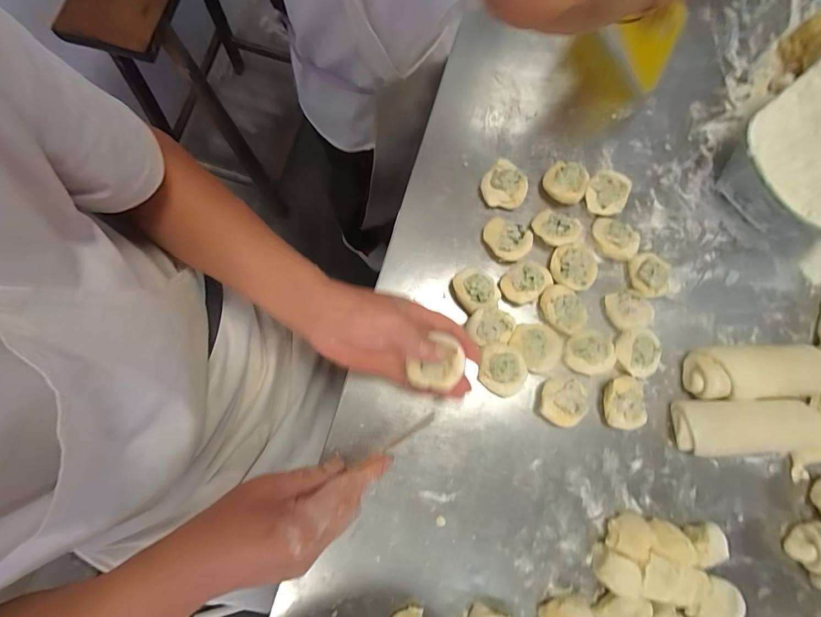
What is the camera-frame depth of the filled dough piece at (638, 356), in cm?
43.8
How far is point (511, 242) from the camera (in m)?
0.447
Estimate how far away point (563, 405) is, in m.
0.408
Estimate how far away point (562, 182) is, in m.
0.461
